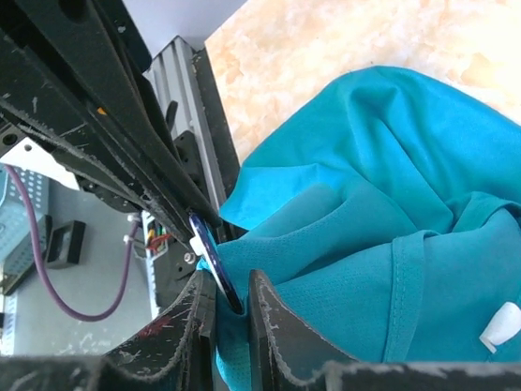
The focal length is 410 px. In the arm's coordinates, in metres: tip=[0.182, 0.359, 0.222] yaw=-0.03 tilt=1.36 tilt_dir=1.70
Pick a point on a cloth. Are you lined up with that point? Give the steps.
Cloth: at (410, 205)
Where the gripper would land if it went straight down: (242, 281)
Error right in the picture ≈ 0.028 m
Error up in the picture ≈ 0.102 m
Picture right, in the arm's axes = (cos(yaw), sin(yaw)) = (cos(-0.03), sin(-0.03)) = (1.000, -0.030)
Picture up, in the arm's axes = (-sin(yaw), cos(yaw)) = (0.030, 1.000)
Move = error right · picture right + error up · picture up = 0.028 · (1.000, -0.030) + 0.102 · (0.030, 1.000) = (0.031, 0.101) m
Goal = tip + move = (0.182, 0.359) + (0.031, 0.101) = (0.213, 0.460) m
Length of the move = √(0.031² + 0.101²) = 0.106 m
Lined up (within 0.02 m)? 0.106 ≥ 0.02, so no
